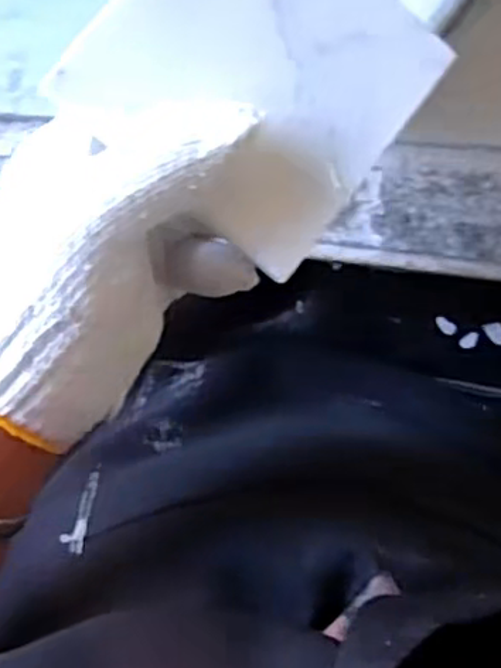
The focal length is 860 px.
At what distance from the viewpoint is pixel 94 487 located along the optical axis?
398 millimetres

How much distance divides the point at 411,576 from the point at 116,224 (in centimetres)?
15.7

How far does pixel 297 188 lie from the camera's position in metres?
0.275

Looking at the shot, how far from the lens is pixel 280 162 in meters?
0.269

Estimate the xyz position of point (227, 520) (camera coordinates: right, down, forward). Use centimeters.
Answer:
(-1.0, 7.7, 36.6)

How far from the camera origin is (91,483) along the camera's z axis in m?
0.400

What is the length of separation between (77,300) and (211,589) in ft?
0.406

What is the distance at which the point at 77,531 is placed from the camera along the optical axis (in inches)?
14.41

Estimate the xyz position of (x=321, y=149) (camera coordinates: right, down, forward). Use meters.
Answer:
(0.023, -0.062, 0.285)

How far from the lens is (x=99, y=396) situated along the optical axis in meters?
0.282

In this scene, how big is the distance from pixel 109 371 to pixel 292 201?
81 mm

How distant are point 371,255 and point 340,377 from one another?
99 millimetres

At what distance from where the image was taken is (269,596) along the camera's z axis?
30.4 cm

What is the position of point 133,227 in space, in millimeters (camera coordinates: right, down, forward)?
(-35, -32, 254)

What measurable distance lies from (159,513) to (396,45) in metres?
0.217

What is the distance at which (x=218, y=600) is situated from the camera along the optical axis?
306mm

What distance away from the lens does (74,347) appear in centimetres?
25.9
